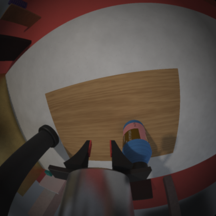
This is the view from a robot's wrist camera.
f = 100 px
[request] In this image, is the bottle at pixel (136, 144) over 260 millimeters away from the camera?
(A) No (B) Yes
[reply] (A)
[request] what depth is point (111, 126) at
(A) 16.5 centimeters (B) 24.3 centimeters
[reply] (B)
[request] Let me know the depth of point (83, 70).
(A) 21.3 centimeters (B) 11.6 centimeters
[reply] (A)
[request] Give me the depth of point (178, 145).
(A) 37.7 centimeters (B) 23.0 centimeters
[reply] (B)
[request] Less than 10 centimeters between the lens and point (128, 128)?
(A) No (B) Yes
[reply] (A)
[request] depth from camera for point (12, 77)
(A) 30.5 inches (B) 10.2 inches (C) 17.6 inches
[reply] (B)
